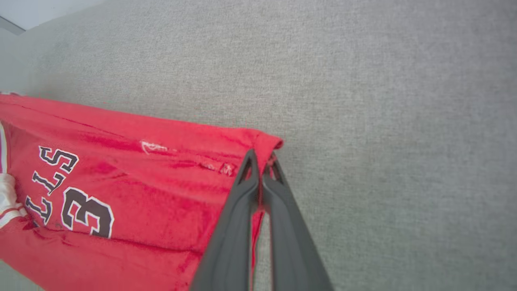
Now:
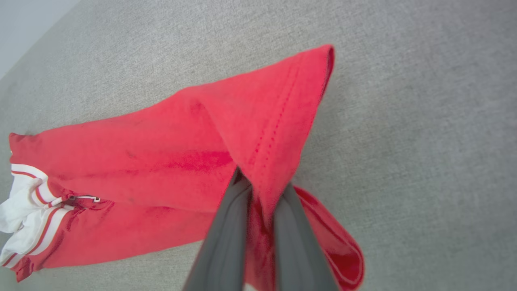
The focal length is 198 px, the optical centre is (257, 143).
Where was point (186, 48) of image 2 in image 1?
[319, 141]
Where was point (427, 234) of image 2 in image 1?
out of view
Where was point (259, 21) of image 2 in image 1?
[431, 160]
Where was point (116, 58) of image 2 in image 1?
[215, 99]
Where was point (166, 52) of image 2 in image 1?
[289, 131]
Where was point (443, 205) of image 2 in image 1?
out of view
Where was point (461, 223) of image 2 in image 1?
out of view
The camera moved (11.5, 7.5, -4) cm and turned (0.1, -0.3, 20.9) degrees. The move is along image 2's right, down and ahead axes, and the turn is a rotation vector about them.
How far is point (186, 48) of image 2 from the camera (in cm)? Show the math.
Same point in image 1: (319, 141)
Lens distortion: small
Without the rotation = (319, 141) rotated by (-0.1, 0.3, -20.9) degrees = (315, 119)
Disparity in x = 315 - 186 = 129 px
Pixels from centre = 315 - 257 = 58 px
Depth = (focal length * move right - pixels from centre * move ahead) / disparity = (198 * 11.5 - 58 * (-4)) / 129 = (2277 - (-232)) / 129 = 2509 / 129 = 19.4 cm
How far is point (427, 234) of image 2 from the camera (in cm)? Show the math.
Same point in image 1: out of view, so can't triangulate
Depth: about 12.1 cm
